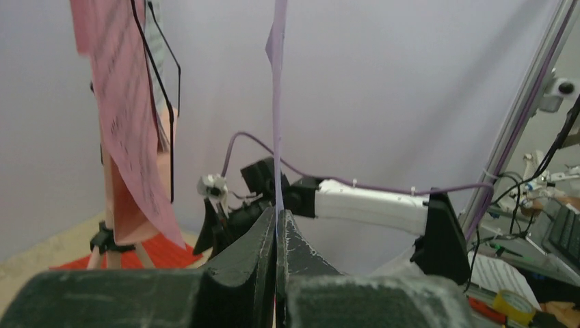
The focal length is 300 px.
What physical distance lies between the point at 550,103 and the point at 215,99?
0.79 meters

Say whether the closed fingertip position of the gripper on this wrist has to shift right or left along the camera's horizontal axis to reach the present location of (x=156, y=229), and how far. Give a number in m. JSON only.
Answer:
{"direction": "left", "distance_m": 0.113}

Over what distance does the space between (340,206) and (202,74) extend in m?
0.57

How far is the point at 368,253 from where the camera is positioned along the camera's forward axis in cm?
84.3

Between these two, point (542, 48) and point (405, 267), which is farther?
point (542, 48)

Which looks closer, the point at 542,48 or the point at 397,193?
the point at 397,193

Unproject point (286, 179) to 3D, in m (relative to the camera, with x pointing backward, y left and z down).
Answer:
(-0.572, 0.014, 0.027)

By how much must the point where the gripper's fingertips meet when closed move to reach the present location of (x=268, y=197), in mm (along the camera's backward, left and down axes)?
(-410, 40, 36)

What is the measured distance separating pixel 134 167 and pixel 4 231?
2.426 feet

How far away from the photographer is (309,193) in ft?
1.66

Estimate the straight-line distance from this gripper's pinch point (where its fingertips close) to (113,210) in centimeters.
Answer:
14.7

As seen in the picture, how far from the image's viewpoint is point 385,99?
2.324 feet

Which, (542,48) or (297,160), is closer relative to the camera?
(542,48)

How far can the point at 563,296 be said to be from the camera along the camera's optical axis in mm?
1094

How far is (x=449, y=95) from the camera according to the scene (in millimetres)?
667

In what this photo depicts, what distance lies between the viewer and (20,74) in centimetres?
62.3

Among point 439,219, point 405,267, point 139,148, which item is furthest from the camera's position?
point 405,267

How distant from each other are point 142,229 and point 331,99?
58.8cm

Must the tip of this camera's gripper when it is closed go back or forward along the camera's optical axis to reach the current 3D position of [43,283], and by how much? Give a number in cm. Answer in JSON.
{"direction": "back", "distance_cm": 11.6}

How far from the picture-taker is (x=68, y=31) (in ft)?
2.28

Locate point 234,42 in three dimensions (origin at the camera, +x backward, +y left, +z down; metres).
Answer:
(-0.775, 0.157, -0.323)

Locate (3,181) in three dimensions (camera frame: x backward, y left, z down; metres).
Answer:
(-0.654, 0.650, 0.036)

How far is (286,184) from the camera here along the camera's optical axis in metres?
0.56

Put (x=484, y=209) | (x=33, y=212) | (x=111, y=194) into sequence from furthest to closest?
(x=33, y=212), (x=484, y=209), (x=111, y=194)

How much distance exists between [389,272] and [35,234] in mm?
869

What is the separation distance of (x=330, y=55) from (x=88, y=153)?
28.63 inches

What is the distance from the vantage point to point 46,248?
753 millimetres
